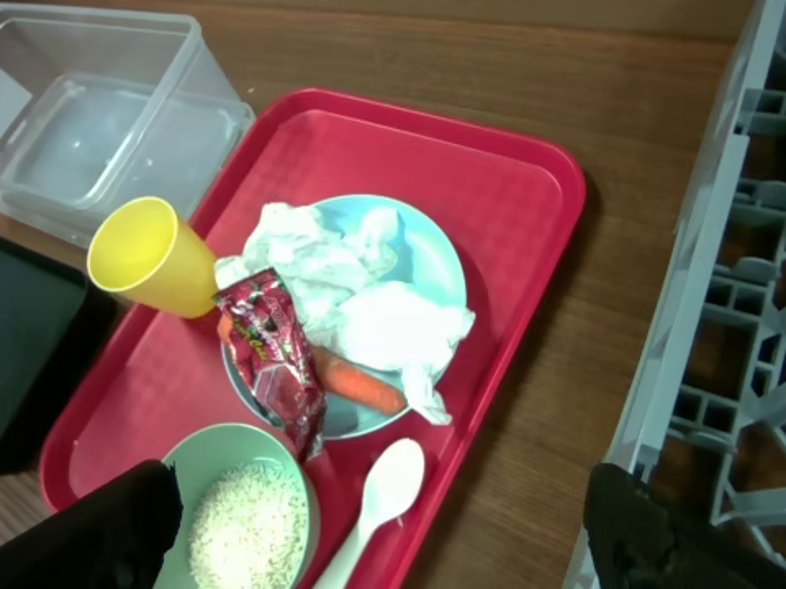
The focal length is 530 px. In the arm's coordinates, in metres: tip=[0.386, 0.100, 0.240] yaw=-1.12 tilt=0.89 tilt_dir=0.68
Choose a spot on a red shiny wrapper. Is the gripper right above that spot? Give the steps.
Red shiny wrapper: pixel (269, 344)
Spot straight below the gripper: (491, 521)
Offset right in the image ~ -0.134 m
Offset up in the image ~ 0.108 m
Image right, in the arm's axes = (cos(yaw), sin(yaw)) = (cos(-1.12), sin(-1.12)) = (0.436, -0.900)
Image up, in the arm's axes = (-sin(yaw), cos(yaw)) = (0.900, 0.436)
Move = offset right * image right + offset up * image up = -0.134 * (0.436, -0.900) + 0.108 * (0.900, 0.436) = (0.039, 0.168) m
Goal = tip + move = (0.386, 0.100) + (0.039, 0.168) = (0.425, 0.268) m
Distance to move = sqrt(0.039**2 + 0.168**2) = 0.172 m
Lined up (within 0.02 m)? 0.172 >= 0.02, so no
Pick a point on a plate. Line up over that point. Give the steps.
Plate: pixel (428, 269)
Spot straight below the gripper: (491, 521)
Offset right in the image ~ -0.031 m
Offset up in the image ~ 0.167 m
Image right, in the arm's axes = (cos(yaw), sin(yaw)) = (cos(-1.12), sin(-1.12)) = (0.436, -0.900)
Image up, in the arm's axes = (-sin(yaw), cos(yaw)) = (0.900, 0.436)
Move = offset right * image right + offset up * image up = -0.031 * (0.436, -0.900) + 0.167 * (0.900, 0.436) = (0.137, 0.101) m
Goal = tip + move = (0.386, 0.100) + (0.137, 0.101) = (0.523, 0.201) m
Distance to move = sqrt(0.137**2 + 0.101**2) = 0.170 m
Lined up to begin with (within 0.02 m)? 0.170 >= 0.02, so no
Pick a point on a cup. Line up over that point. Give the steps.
Cup: pixel (166, 267)
Spot straight below the gripper: (491, 521)
Offset right in the image ~ -0.203 m
Offset up in the image ~ 0.159 m
Image right, in the arm's axes = (cos(yaw), sin(yaw)) = (cos(-1.12), sin(-1.12)) = (0.436, -0.900)
Image up, in the arm's axes = (-sin(yaw), cos(yaw)) = (0.900, 0.436)
Move = offset right * image right + offset up * image up = -0.203 * (0.436, -0.900) + 0.159 * (0.900, 0.436) = (0.055, 0.252) m
Goal = tip + move = (0.386, 0.100) + (0.055, 0.252) = (0.441, 0.352) m
Distance to move = sqrt(0.055**2 + 0.252**2) = 0.258 m
Lined up to begin with (within 0.02 m)? 0.258 >= 0.02, so no
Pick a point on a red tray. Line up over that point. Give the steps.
Red tray: pixel (334, 144)
Spot straight below the gripper: (491, 521)
Offset right in the image ~ -0.112 m
Offset up in the image ~ 0.304 m
Image right, in the arm's axes = (cos(yaw), sin(yaw)) = (cos(-1.12), sin(-1.12)) = (0.436, -0.900)
Image up, in the arm's axes = (-sin(yaw), cos(yaw)) = (0.900, 0.436)
Move = offset right * image right + offset up * image up = -0.112 * (0.436, -0.900) + 0.304 * (0.900, 0.436) = (0.225, 0.233) m
Goal = tip + move = (0.386, 0.100) + (0.225, 0.233) = (0.611, 0.333) m
Distance to move = sqrt(0.225**2 + 0.233**2) = 0.324 m
Lined up to begin with (within 0.02 m)? 0.324 >= 0.02, so no
